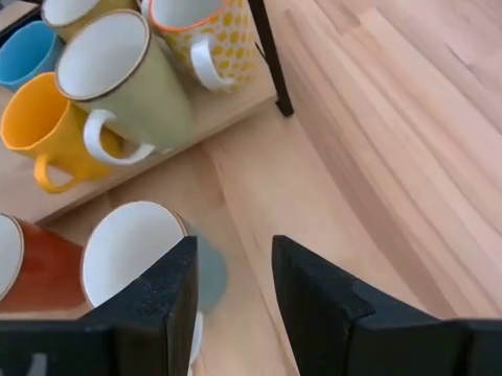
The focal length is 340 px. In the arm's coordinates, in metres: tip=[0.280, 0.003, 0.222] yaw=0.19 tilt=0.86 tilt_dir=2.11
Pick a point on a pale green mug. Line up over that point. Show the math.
Pale green mug: pixel (120, 77)
Spot straight below the gripper: (315, 312)
Error right in the image ≈ -0.112 m
Error up in the image ≈ 0.166 m
Image right, in the arm's axes = (cos(yaw), sin(yaw)) = (cos(0.19), sin(0.19)) = (0.982, 0.189)
Image up, in the arm's axes = (-sin(yaw), cos(yaw)) = (-0.189, 0.982)
Move = error right × image right + error up × image up = -0.112 × (0.982, 0.189) + 0.166 × (-0.189, 0.982) = (-0.141, 0.142) m
Target = tip + move = (0.280, 0.003) + (-0.141, 0.142) = (0.139, 0.145) m
Distance to move = √((-0.141)² + 0.142²) = 0.200 m
Lined up to begin with (within 0.02 m)? 0.200 ≥ 0.02, so no
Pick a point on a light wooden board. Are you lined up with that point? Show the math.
Light wooden board: pixel (225, 110)
Spot straight below the gripper: (315, 312)
Error right in the image ≈ -0.062 m
Error up in the image ≈ 0.202 m
Image right, in the arm's axes = (cos(yaw), sin(yaw)) = (cos(0.19), sin(0.19)) = (0.982, 0.189)
Image up, in the arm's axes = (-sin(yaw), cos(yaw)) = (-0.189, 0.982)
Move = error right × image right + error up × image up = -0.062 × (0.982, 0.189) + 0.202 × (-0.189, 0.982) = (-0.099, 0.187) m
Target = tip + move = (0.280, 0.003) + (-0.099, 0.187) = (0.181, 0.190) m
Distance to move = √((-0.099)² + 0.187²) = 0.212 m
Lined up (within 0.02 m)? 0.212 ≥ 0.02, so no
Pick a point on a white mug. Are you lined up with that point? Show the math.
White mug: pixel (131, 260)
Spot straight below the gripper: (315, 312)
Error right in the image ≈ -0.127 m
Error up in the image ≈ 0.035 m
Image right, in the arm's axes = (cos(yaw), sin(yaw)) = (cos(0.19), sin(0.19)) = (0.982, 0.189)
Image up, in the arm's axes = (-sin(yaw), cos(yaw)) = (-0.189, 0.982)
Move = error right × image right + error up × image up = -0.127 × (0.982, 0.189) + 0.035 × (-0.189, 0.982) = (-0.131, 0.010) m
Target = tip + move = (0.280, 0.003) + (-0.131, 0.010) = (0.149, 0.013) m
Distance to move = √((-0.131)² + 0.010²) = 0.131 m
Lined up (within 0.02 m)? 0.131 ≥ 0.02, so no
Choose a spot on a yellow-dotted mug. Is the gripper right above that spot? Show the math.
Yellow-dotted mug: pixel (204, 30)
Spot straight below the gripper: (315, 312)
Error right in the image ≈ -0.046 m
Error up in the image ≈ 0.207 m
Image right, in the arm's axes = (cos(yaw), sin(yaw)) = (cos(0.19), sin(0.19)) = (0.982, 0.189)
Image up, in the arm's axes = (-sin(yaw), cos(yaw)) = (-0.189, 0.982)
Move = error right × image right + error up × image up = -0.046 × (0.982, 0.189) + 0.207 × (-0.189, 0.982) = (-0.084, 0.195) m
Target = tip + move = (0.280, 0.003) + (-0.084, 0.195) = (0.196, 0.198) m
Distance to move = √((-0.084)² + 0.195²) = 0.212 m
Lined up (within 0.02 m)? 0.212 ≥ 0.02, so no
